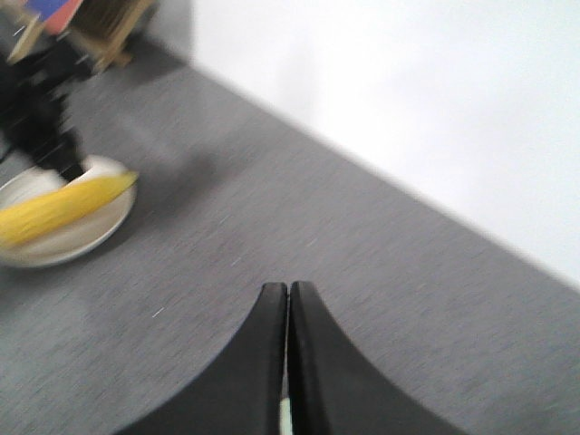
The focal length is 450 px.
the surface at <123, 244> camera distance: 592 mm.
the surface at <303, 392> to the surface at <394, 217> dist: 578 mm.
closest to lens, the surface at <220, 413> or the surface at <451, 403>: The surface at <220, 413>.
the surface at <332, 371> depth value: 76 mm.
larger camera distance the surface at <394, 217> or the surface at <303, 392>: The surface at <394, 217>.
